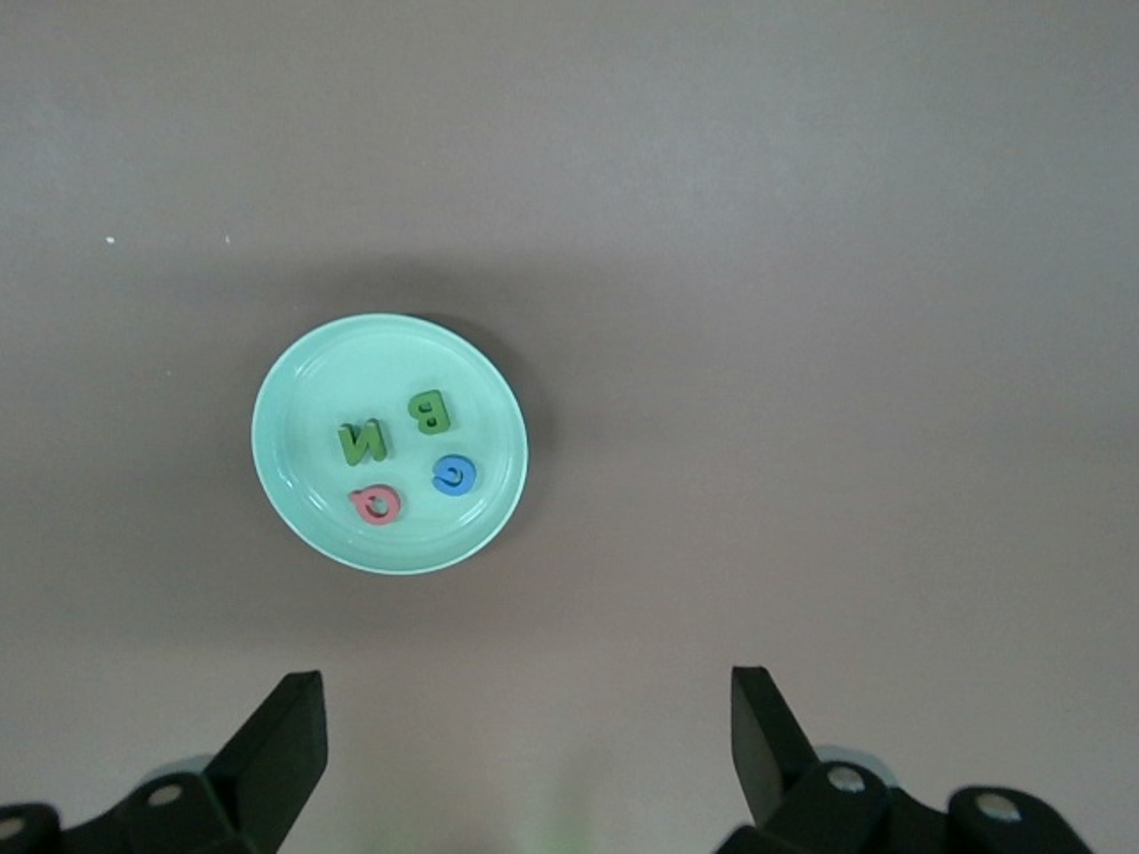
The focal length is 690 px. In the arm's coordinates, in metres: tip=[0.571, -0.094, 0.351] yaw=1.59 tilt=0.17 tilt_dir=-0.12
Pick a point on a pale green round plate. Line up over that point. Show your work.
Pale green round plate: pixel (388, 431)
Where the gripper would land: (564, 374)
Offset right in the picture: about -0.132 m
Offset up in the picture: about -0.040 m
Picture right, in the arm's axes = (cos(yaw), sin(yaw)) = (cos(1.59), sin(1.59)) = (-0.019, 1.000)
Picture up, in the arm's axes = (-sin(yaw), cos(yaw)) = (-1.000, -0.019)
Move = offset right * picture right + offset up * picture up = -0.132 * (-0.019, 1.000) + (-0.040) * (-1.000, -0.019) = (0.043, -0.131) m
Target = tip + move = (0.571, -0.094) + (0.043, -0.131) = (0.614, -0.225) m
Distance to move = sqrt(0.043^2 + (-0.131)^2) = 0.138 m
Lined up already (within 0.02 m)? 0.138 >= 0.02, so no
